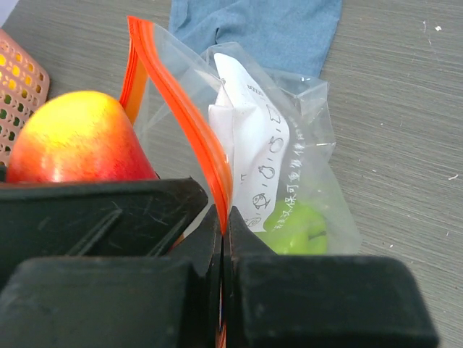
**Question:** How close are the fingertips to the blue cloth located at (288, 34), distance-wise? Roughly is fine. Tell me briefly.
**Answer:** 34 cm from the fingertips.

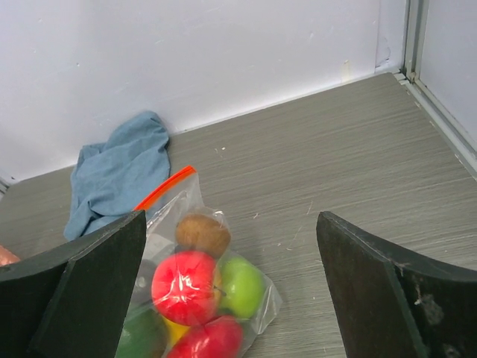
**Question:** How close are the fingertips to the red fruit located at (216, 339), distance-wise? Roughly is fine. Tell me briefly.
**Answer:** 23 cm from the fingertips.

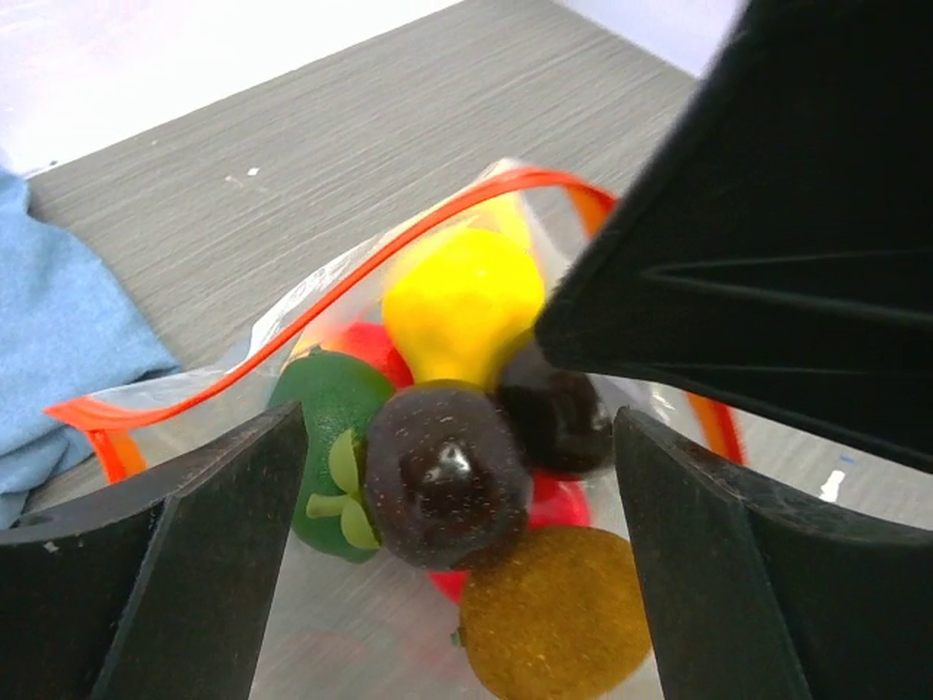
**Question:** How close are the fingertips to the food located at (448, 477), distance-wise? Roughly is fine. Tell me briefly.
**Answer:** 3 cm from the fingertips.

